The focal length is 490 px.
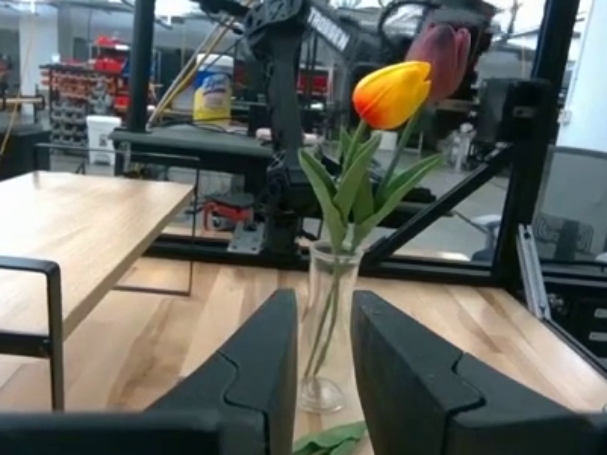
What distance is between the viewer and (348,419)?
41.6cm

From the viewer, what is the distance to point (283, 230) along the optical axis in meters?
0.756

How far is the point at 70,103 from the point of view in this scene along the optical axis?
3416 mm

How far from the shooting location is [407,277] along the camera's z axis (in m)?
0.782

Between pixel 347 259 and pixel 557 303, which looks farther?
pixel 557 303

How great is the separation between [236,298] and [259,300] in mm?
29

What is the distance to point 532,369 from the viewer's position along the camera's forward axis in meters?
0.543

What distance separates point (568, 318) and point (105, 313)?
71.3cm

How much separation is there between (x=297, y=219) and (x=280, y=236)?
0.036m

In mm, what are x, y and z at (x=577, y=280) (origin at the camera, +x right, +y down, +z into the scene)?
(442, 86, 809)

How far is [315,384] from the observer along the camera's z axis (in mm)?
416

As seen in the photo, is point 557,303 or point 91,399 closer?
point 91,399

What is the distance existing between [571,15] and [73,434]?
0.823 metres

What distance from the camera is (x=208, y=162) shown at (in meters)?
1.011

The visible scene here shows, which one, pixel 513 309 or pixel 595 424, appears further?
pixel 513 309

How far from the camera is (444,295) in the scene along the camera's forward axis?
0.720m

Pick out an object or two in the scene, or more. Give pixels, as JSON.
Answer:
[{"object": "yellow tulip", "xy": [392, 95]}, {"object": "glass vase", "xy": [326, 333]}]

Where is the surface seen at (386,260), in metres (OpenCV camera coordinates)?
(0.135, 0.054, 0.809)
